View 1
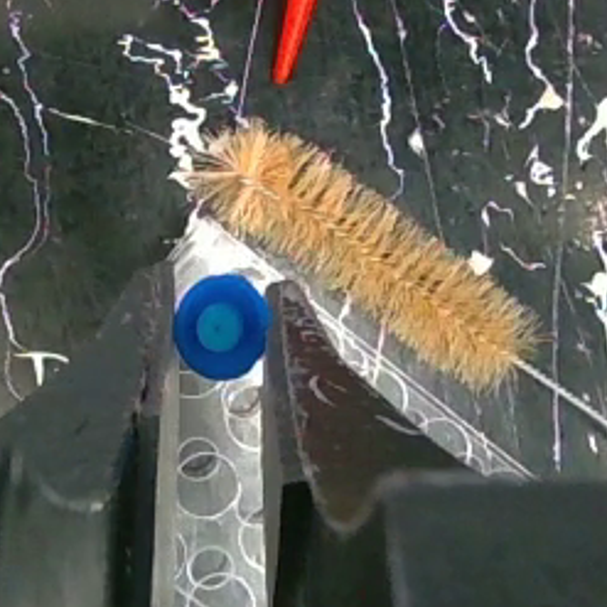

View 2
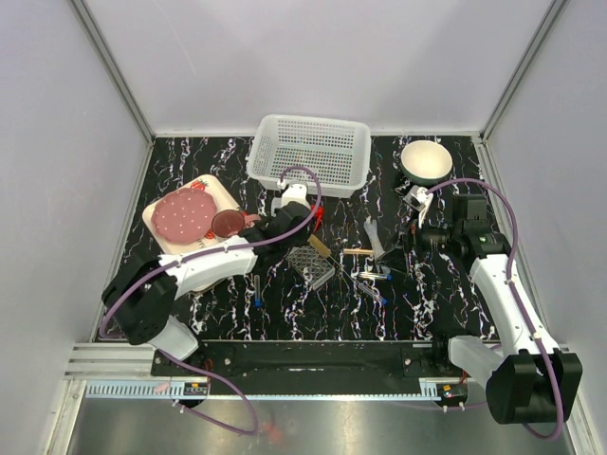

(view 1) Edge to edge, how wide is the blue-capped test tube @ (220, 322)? That'd be about 12 mm.
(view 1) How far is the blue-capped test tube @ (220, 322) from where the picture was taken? About 125 mm from the camera.
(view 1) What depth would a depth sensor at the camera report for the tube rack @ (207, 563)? 239 mm.
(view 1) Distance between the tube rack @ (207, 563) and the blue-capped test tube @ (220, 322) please Around 138 mm.
